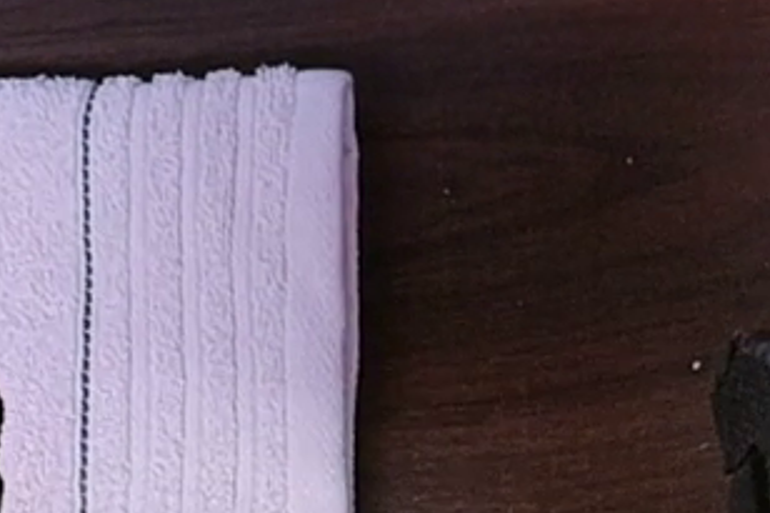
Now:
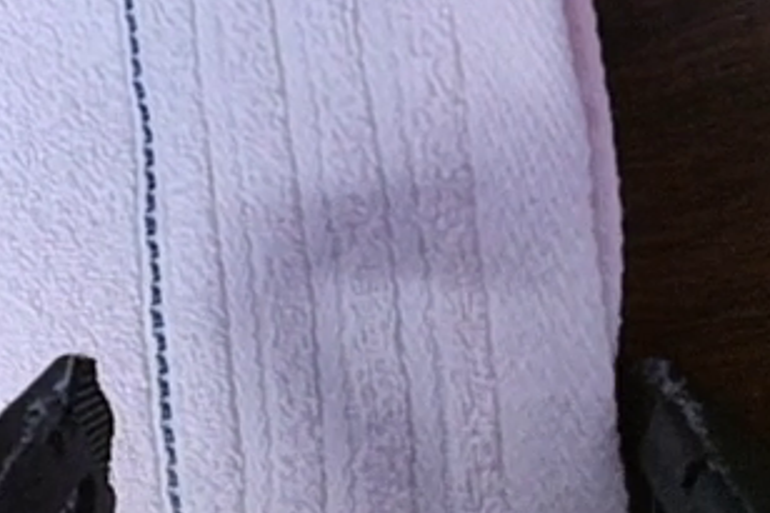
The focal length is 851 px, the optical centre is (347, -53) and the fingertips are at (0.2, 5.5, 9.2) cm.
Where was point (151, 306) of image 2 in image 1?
[81, 370]
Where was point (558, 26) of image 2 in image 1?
[339, 262]
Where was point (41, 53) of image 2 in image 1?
[15, 203]
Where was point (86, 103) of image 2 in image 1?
[47, 242]
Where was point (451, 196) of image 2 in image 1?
[272, 335]
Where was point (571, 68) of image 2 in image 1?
[341, 282]
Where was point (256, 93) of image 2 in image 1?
[164, 260]
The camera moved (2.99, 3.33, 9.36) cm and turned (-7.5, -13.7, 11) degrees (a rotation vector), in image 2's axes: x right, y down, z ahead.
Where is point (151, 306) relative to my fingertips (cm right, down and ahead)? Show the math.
In image 1: (81, 370)
Lens distortion: too large to triangulate
Depth: about 11.9 cm
Right of the camera: about -3.0 cm
Down from the camera: about 5.5 cm
From the fingertips = (right, down, depth) - fingertips = (-3.0, 5.5, 11.9) - (0.2, 5.5, 9.2) = (-3.2, 0.0, 2.7) cm
Would the fingertips close on that exact spot? no
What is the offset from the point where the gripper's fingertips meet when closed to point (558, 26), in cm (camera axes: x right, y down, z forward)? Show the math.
In image 1: (339, 262)
Lens distortion: too large to triangulate
Depth: about 9.8 cm
Right of the camera = (x - centre x) * depth / focal length = (558 - 347) * 9.8 / 851 = 2.4 cm
Down from the camera = (y - centre y) * depth / focal length = (26 - (-53)) * 9.8 / 851 = 0.9 cm
From the fingertips = (right, down, depth) - fingertips = (2.4, 0.9, 9.8) - (0.2, 5.5, 9.2) = (2.2, -4.6, 0.6) cm
Would the fingertips close on that exact spot? no
